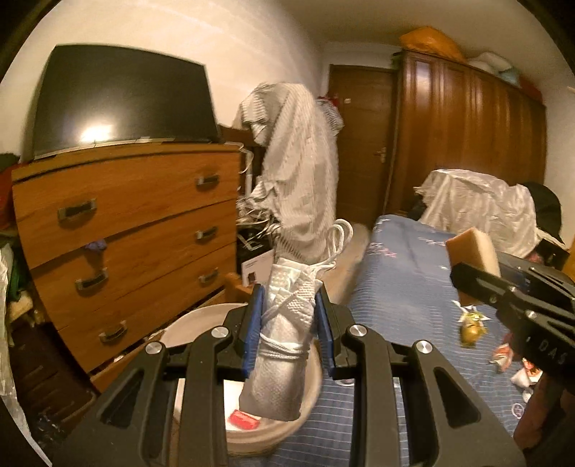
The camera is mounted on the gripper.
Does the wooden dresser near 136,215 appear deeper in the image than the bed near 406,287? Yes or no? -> No.
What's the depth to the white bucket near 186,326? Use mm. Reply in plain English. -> From where the picture was taken, the white bucket near 186,326 is about 296 millimetres away.
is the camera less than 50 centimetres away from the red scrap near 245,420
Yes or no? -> Yes.
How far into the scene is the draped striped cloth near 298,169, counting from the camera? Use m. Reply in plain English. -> The z-distance from the camera to the draped striped cloth near 298,169 is 1.204 metres.
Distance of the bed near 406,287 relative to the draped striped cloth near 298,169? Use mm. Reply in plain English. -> The vector from the draped striped cloth near 298,169 to the bed near 406,287 has a length of 911 millimetres.
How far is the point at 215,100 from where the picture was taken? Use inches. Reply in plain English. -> The distance from the camera to the point at 215,100 is 37.3 inches.
